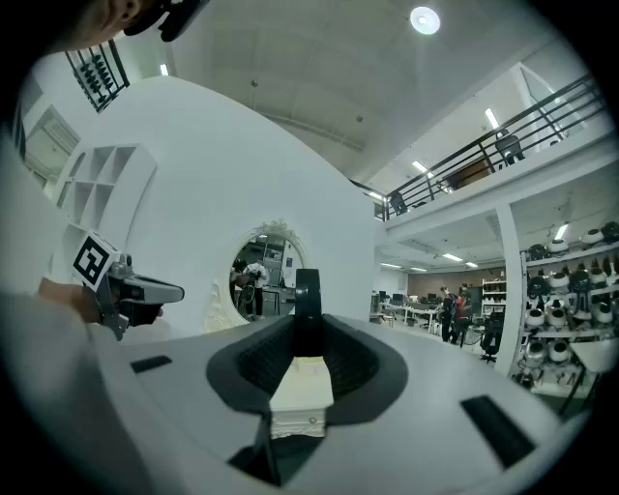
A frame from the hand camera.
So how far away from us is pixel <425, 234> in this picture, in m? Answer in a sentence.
From the viewpoint of this photo, pixel <425, 234> is 2.369 m away.
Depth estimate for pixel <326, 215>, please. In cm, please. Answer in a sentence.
Pixel <326, 215> sits 91.3 cm from the camera.
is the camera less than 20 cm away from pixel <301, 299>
yes
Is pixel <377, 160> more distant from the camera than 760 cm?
no
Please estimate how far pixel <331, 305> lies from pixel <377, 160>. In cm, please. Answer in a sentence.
The real-world distance between pixel <331, 305> and pixel <377, 160> is approximately 380.9 cm.
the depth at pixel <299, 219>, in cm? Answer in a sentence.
The distance from the camera to pixel <299, 219> is 83.2 cm.
